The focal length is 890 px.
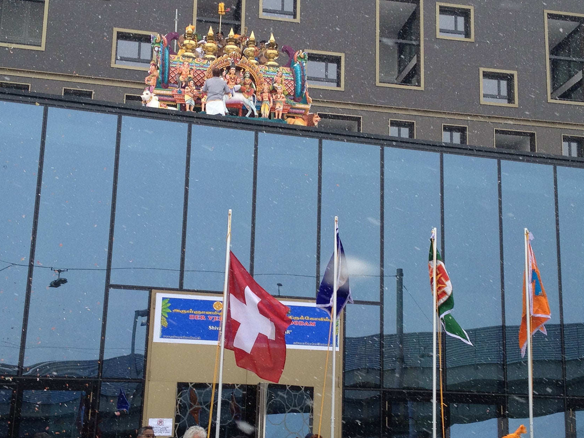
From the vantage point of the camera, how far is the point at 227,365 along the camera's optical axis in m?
18.8

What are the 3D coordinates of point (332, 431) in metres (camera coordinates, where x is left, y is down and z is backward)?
(-0.50, 2.66, -11.05)

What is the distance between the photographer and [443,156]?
2167cm

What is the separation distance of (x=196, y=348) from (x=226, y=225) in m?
3.00

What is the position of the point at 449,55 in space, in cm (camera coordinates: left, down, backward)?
(-566, -589, -3191)

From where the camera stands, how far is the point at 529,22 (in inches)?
1285

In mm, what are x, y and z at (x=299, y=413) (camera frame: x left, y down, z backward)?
(-158, 4176, -18964)

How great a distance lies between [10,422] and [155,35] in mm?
14357

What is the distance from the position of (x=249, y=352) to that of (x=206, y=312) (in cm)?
752

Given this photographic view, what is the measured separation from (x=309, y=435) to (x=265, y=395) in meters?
1.25

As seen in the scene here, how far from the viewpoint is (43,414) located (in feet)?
57.8

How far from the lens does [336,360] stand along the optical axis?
19776 mm

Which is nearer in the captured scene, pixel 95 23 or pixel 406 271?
pixel 406 271

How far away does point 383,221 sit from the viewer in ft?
68.4

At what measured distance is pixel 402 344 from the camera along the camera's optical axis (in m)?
20.0

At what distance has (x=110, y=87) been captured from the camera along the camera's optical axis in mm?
30147

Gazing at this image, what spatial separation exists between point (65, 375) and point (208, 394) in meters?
2.92

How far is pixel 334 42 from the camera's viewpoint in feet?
103

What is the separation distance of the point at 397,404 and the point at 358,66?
15.1 m

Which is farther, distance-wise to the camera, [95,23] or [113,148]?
[95,23]

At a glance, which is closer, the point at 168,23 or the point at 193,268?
the point at 193,268
